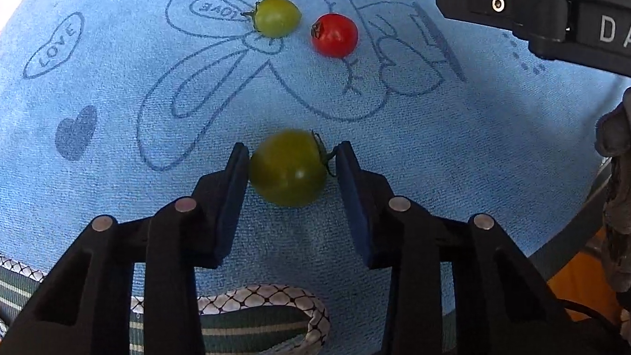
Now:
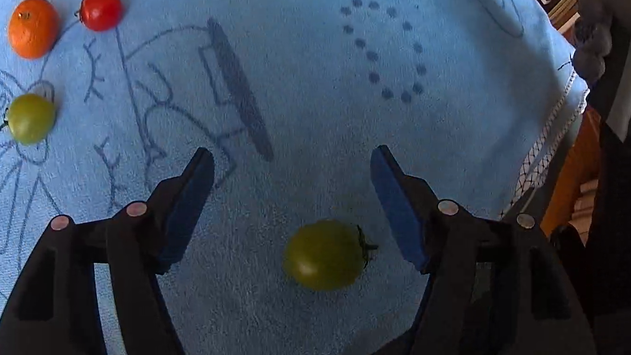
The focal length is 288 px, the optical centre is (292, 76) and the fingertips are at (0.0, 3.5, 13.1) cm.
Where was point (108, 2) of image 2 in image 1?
out of view
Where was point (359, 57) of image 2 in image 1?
[505, 42]
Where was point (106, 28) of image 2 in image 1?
out of view
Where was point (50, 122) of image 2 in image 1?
[291, 30]
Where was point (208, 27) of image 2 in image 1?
[414, 6]
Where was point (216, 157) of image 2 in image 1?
[431, 73]
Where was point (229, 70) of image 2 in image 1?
[432, 30]
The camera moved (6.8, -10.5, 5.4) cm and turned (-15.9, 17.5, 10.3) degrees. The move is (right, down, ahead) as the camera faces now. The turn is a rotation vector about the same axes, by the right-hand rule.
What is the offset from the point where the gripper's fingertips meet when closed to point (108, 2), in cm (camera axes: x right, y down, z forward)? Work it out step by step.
Same point in image 1: out of view, so can't triangulate
Estimated depth ≈ 14.0 cm
Right of the camera ≈ -10.8 cm
Down from the camera ≈ -4.4 cm
Offset = (right, down, depth) - fingertips = (-10.8, -4.4, 14.0) - (0.0, 3.5, 13.1) = (-10.8, -7.9, 0.9) cm
Between the fingers? no
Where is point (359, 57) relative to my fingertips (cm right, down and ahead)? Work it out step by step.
Same point in image 1: (505, 42)
Lens distortion: too large to triangulate
Estimated depth ≈ 17.1 cm
Right of the camera = (x - centre x) · depth / focal length = (359 - 292) · 17.1 / 288 = 4.0 cm
Down from the camera = (y - centre y) · depth / focal length = (57 - 76) · 17.1 / 288 = -1.1 cm
Offset = (right, down, depth) - fingertips = (4.0, -1.1, 17.1) - (0.0, 3.5, 13.1) = (4.0, -4.6, 4.0) cm
Between the fingers? no
